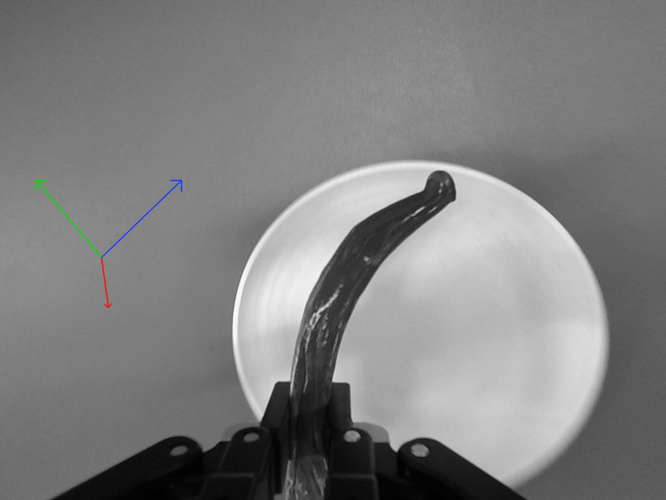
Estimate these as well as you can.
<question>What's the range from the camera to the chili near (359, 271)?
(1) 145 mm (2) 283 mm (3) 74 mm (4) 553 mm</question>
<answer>1</answer>
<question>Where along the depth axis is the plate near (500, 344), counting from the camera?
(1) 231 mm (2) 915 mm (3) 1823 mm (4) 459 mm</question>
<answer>1</answer>
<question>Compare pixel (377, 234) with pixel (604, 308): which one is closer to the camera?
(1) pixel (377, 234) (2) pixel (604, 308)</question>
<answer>1</answer>
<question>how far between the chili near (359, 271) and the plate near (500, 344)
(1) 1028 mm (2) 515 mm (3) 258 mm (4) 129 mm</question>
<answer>4</answer>
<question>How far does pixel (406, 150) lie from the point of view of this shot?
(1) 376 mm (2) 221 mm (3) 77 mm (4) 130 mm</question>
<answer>2</answer>
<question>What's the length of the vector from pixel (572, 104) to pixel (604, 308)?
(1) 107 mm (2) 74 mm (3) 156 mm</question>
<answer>1</answer>
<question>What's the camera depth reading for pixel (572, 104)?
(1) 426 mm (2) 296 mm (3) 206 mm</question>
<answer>3</answer>
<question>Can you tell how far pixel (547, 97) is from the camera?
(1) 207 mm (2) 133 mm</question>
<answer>1</answer>
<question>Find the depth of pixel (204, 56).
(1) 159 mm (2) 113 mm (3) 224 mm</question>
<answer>3</answer>
